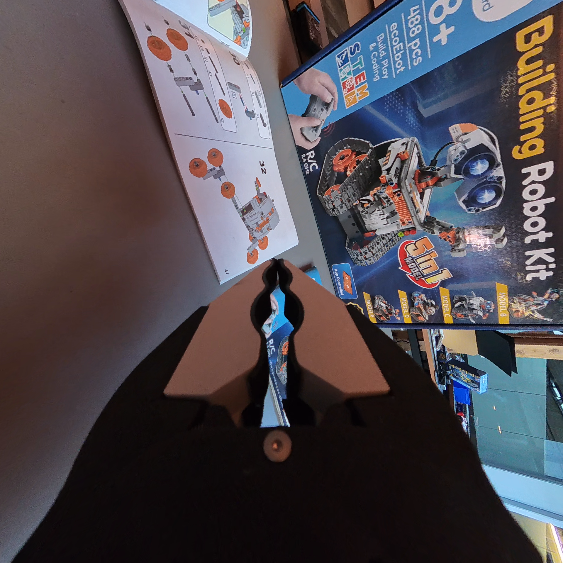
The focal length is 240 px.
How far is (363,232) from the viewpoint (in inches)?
11.20

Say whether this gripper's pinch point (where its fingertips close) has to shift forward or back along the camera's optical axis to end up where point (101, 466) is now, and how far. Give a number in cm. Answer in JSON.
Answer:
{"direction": "back", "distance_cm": 10.3}

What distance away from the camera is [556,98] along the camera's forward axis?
0.175 metres

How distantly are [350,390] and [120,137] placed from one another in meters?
0.166

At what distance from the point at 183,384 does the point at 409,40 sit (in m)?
0.305

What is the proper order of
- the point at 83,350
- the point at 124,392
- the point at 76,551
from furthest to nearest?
the point at 83,350, the point at 124,392, the point at 76,551

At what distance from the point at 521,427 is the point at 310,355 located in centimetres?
614.0

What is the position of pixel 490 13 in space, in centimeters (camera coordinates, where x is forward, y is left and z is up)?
(17.6, -15.6, 19.9)

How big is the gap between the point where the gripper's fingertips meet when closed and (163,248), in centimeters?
7.1

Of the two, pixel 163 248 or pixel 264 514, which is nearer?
pixel 264 514

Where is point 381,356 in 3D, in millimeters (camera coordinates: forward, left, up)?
(75, -32, -24)

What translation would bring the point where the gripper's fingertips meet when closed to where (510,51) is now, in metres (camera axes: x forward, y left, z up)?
(0.025, -0.174, 0.160)

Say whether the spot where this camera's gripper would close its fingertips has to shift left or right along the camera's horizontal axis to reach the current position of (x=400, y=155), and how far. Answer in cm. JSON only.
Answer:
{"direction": "right", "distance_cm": 12.1}

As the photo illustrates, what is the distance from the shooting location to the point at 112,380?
115 millimetres

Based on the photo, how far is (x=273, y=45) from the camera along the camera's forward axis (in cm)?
27.2

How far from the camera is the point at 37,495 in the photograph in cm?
9.2

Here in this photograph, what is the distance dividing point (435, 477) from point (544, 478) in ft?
23.192

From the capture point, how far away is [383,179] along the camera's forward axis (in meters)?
0.252

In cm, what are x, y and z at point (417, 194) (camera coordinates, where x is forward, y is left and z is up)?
(24.1, -13.9, 8.9)

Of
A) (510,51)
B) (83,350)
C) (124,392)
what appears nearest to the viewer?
(124,392)

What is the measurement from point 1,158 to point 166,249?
71 mm

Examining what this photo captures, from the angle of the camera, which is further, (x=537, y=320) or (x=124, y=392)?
(x=537, y=320)

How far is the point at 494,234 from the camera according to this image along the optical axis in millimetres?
223

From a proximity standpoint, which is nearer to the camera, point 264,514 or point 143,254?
point 264,514

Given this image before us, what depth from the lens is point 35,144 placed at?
0.101 metres

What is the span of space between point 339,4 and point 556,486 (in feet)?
27.189

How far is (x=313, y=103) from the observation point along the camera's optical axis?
25.9 centimetres
